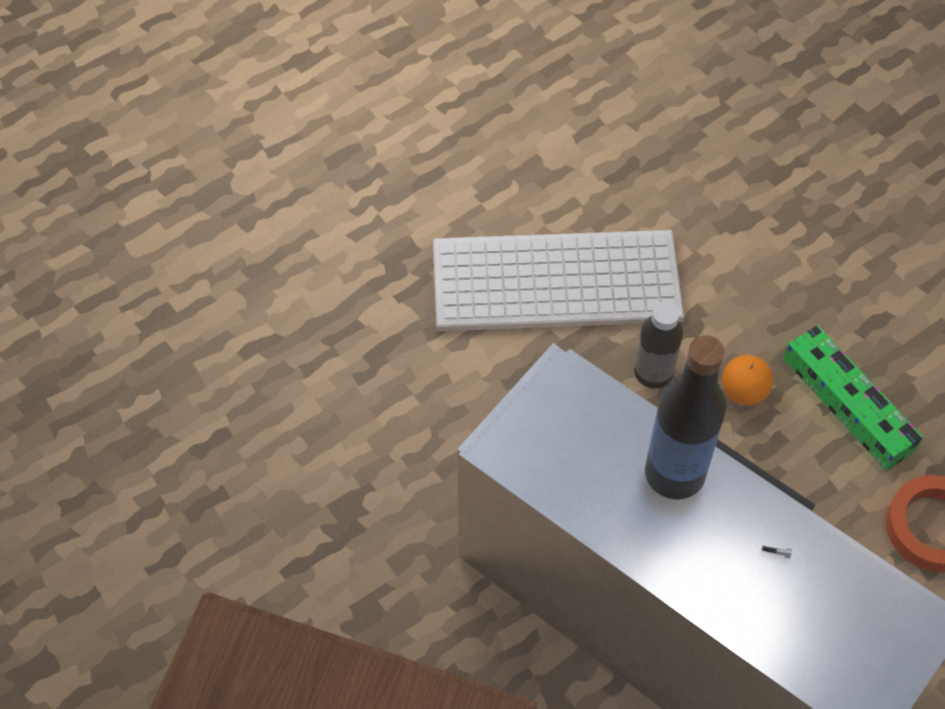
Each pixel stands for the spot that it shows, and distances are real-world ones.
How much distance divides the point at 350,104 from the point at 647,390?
0.571 m

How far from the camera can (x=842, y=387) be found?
1828mm

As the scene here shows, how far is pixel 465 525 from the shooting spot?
5.482 feet

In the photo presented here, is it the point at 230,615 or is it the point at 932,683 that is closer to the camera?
the point at 230,615

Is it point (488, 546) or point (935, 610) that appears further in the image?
point (488, 546)

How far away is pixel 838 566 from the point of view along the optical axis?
1480mm

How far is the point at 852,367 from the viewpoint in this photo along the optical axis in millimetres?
1842

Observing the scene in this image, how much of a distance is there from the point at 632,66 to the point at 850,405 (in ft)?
1.928

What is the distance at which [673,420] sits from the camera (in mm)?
1397

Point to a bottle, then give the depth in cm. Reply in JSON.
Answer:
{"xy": [659, 347], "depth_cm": 179.0}

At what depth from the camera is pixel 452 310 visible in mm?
1905

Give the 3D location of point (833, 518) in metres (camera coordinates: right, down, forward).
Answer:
(0.410, 0.186, 1.784)

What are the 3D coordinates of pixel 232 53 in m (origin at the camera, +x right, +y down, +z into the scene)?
(-0.326, -0.409, 2.134)

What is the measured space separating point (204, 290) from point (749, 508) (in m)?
0.770

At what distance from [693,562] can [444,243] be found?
2.062 ft

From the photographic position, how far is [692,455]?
4.705 feet

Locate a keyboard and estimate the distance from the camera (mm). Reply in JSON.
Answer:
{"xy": [553, 280], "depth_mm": 1928}

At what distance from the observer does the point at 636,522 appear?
1502mm

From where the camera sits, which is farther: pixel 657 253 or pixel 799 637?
pixel 657 253
